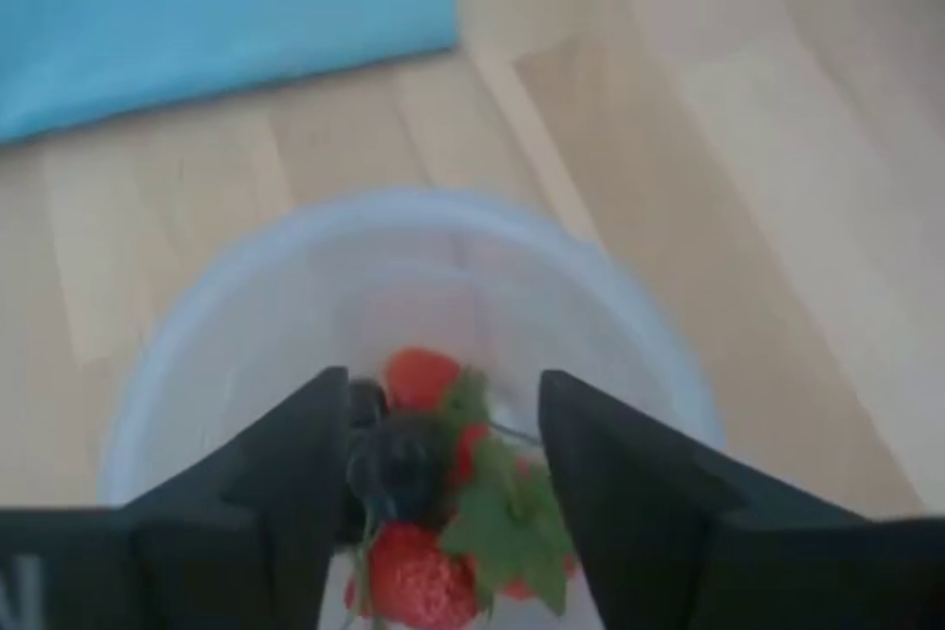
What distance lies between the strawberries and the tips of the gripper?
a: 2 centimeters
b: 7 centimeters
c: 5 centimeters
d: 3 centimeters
c: 5 centimeters
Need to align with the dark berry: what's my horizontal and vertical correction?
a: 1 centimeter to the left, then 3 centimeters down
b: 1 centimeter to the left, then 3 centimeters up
a: 1 centimeter to the left, then 3 centimeters down
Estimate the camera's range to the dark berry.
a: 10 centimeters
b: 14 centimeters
b: 14 centimeters
